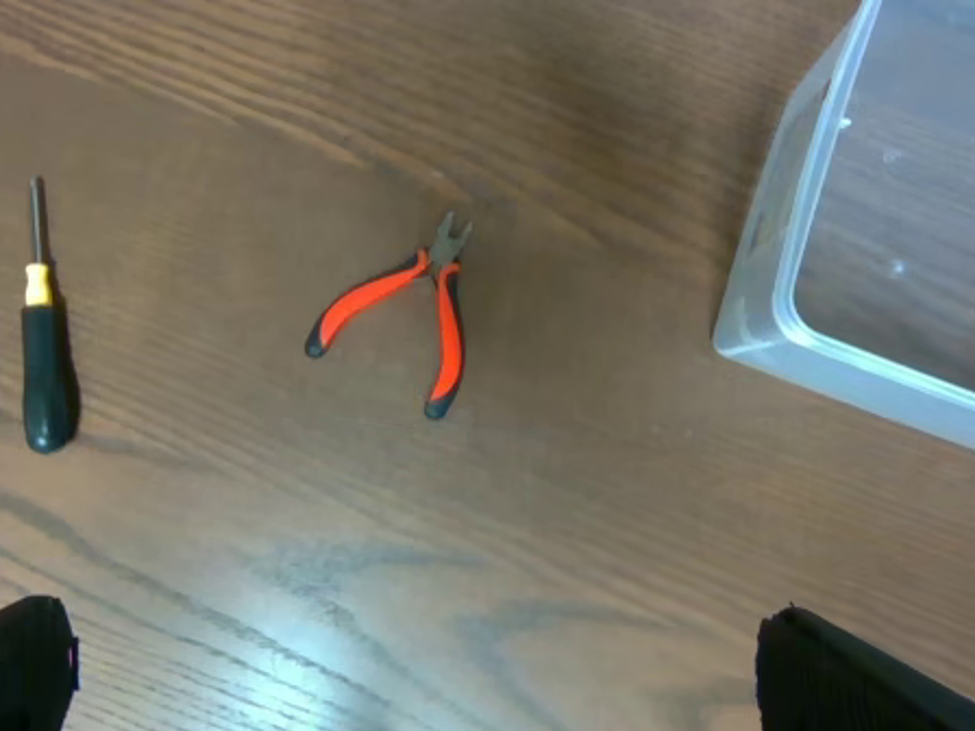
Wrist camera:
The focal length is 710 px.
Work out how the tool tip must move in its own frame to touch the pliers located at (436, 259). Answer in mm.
9 mm right, 30 mm down, 298 mm forward
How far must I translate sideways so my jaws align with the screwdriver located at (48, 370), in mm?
189 mm left
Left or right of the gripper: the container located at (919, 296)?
right
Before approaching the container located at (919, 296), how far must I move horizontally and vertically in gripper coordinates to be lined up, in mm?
273 mm right, 49 mm down
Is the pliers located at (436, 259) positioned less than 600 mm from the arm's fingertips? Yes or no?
yes
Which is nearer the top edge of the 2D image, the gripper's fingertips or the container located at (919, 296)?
the container located at (919, 296)
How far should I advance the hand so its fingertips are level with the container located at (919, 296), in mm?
296 mm
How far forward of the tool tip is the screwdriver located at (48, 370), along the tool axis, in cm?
26 cm
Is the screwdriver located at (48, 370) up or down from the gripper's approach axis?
down
